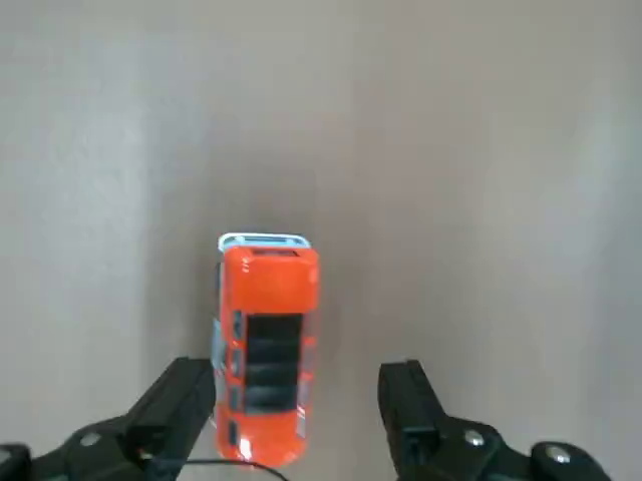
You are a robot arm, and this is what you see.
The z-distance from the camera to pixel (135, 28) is 197 millimeters.
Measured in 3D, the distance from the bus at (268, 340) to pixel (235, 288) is 28 millimeters.
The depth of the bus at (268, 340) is 177 millimeters.
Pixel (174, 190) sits 211 millimeters from the camera.
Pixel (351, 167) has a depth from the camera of 237 millimeters.
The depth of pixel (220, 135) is 214 millimeters.
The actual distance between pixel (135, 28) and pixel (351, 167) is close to 136 millimeters.
